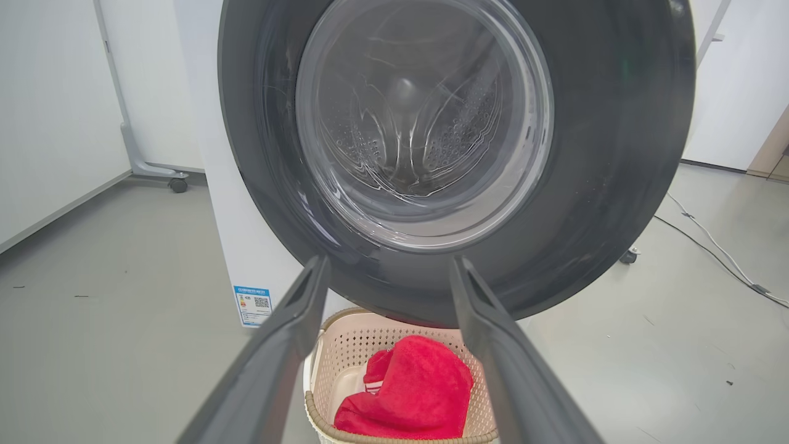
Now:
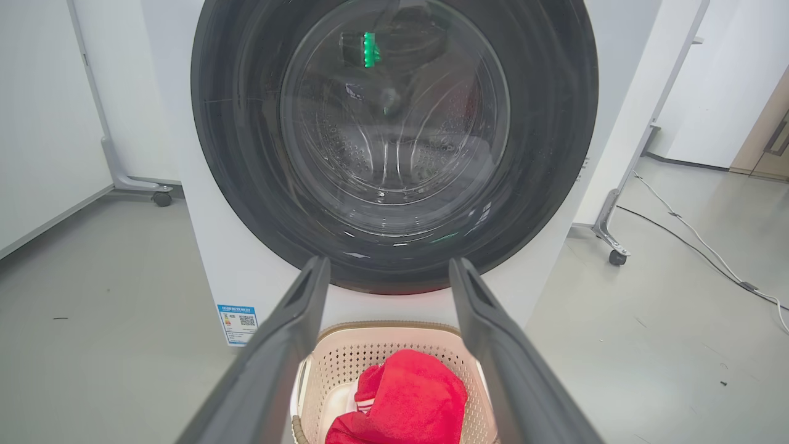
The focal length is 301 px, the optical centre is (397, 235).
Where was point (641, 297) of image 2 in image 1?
[649, 296]
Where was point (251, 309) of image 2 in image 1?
[266, 291]
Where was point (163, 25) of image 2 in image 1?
[190, 13]
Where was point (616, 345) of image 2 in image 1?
[622, 342]
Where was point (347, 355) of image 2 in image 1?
[358, 339]
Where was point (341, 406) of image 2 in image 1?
[350, 387]
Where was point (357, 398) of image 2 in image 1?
[366, 380]
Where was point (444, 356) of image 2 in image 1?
[451, 344]
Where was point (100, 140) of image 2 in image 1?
[119, 125]
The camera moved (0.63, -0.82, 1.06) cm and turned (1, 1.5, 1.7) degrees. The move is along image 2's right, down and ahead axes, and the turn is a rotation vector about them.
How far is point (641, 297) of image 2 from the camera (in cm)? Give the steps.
Match in image 1: (649, 296)
Lens distortion: small
Without the rotation = (649, 296) rotated by (-1, -1.5, -1.7) degrees = (638, 293)
Disparity in y = 293 − 297 = -4 px, too small to triangulate
Estimated depth ≈ 76.5 cm
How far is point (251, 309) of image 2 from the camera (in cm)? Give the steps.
Match in image 1: (266, 291)
Lens distortion: small
Without the rotation = (266, 291) rotated by (-1, -1.5, -1.7) degrees = (258, 301)
Disparity in y = 301 − 309 = -8 px, too small to triangulate
Estimated depth ≈ 50.5 cm
